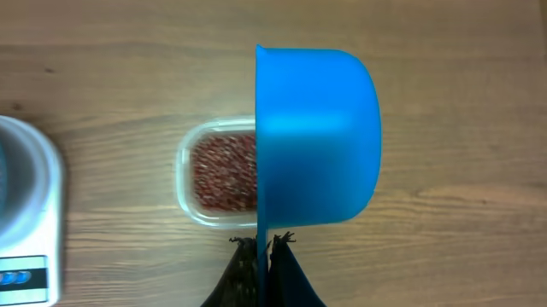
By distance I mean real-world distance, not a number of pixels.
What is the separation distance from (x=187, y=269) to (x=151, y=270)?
0.044 m

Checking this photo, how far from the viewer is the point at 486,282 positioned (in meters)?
0.405

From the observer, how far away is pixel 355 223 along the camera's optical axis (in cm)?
38.6

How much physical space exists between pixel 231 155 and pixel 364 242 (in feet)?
0.732

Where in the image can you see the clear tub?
(183, 174)

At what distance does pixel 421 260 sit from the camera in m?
0.395

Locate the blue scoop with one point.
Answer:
(316, 136)

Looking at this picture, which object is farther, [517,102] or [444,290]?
[517,102]

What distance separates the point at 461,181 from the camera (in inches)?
16.28

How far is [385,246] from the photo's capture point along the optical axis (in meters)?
0.389

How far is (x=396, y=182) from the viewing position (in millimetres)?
399

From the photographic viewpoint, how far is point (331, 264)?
377 mm

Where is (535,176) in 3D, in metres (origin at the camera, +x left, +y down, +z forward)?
(-0.414, 0.039, 0.431)

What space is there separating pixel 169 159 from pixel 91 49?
176 mm

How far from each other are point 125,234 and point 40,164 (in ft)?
0.402

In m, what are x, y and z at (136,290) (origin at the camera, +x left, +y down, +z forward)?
(0.168, 0.172, 0.342)

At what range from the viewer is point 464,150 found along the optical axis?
0.419 meters

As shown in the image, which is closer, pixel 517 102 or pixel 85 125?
pixel 85 125
